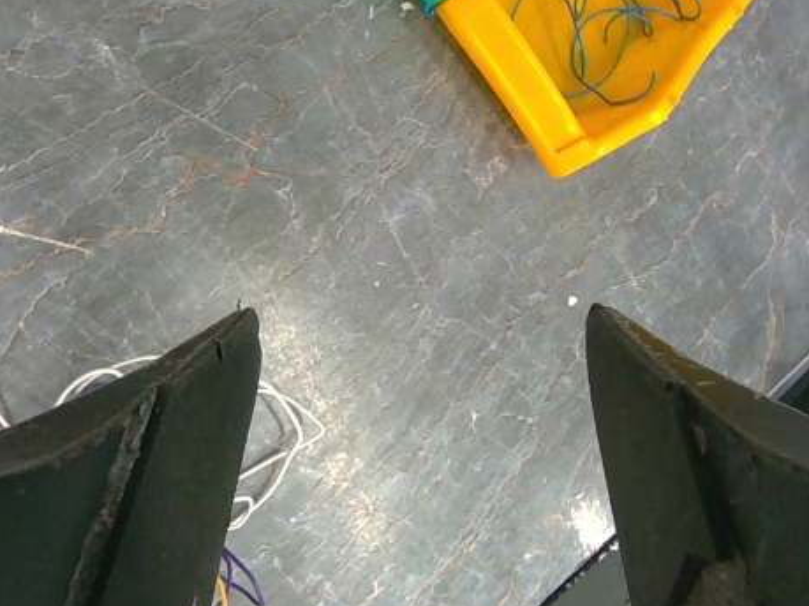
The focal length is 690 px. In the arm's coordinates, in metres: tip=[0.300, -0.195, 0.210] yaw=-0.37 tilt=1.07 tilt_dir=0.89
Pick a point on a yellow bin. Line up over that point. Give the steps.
Yellow bin: pixel (522, 55)
Spot straight below the gripper: (215, 322)
Gap right in the image ~ 0.146 m
Gap up in the image ~ 0.140 m
Image right, in the arm's axes = (cos(yaw), sin(yaw)) = (cos(-0.37), sin(-0.37)) = (0.932, -0.362)
Image up, in the arm's axes = (-sin(yaw), cos(yaw)) = (0.362, 0.932)
Move = gap right * image right + gap up * image up = 0.146 * (0.932, -0.362) + 0.140 * (0.362, 0.932) = (0.187, 0.078) m
New position = tip + move = (0.300, -0.195) + (0.187, 0.078) = (0.487, -0.117) m
Length of the move = sqrt(0.187**2 + 0.078**2) = 0.203 m
Lined up to begin with (within 0.02 m)? 0.203 >= 0.02, so no
